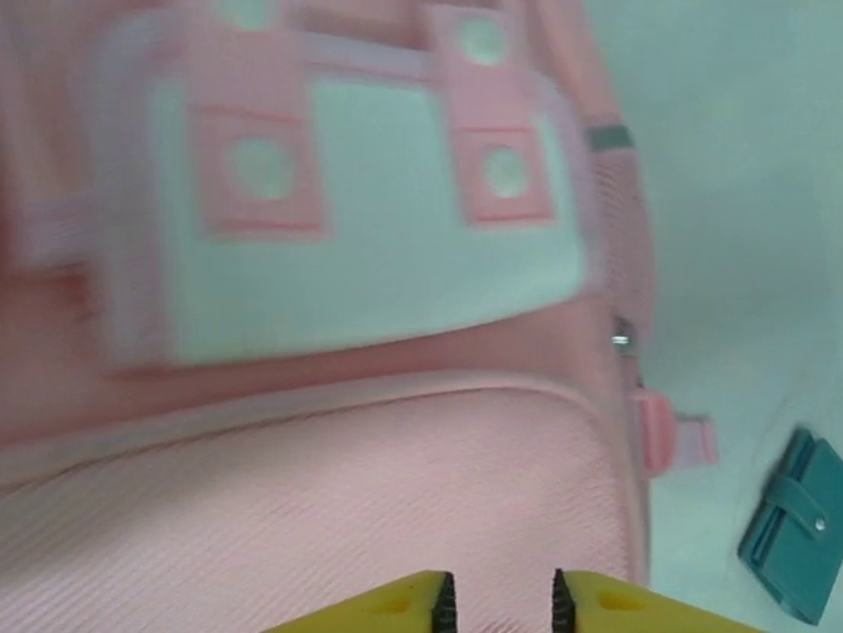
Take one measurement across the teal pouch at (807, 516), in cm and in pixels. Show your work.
Real span ≈ 10.7 cm
Endpoints: (772, 599), (835, 453)
Apparent span = √((835 - 772)² + (599 - 453)²) = 159 px
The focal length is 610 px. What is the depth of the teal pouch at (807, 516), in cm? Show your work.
Distance from the camera = focal length · real span / apparent span = 610 · 10.7 / 159 = 41.1 cm
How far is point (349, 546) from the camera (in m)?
0.143
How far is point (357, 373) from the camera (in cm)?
14.7
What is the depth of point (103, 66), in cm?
12.0
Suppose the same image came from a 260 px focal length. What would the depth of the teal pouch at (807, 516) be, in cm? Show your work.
Distance from the camera = focal length · real span / apparent span = 260 · 10.7 / 159 = 17.5 cm
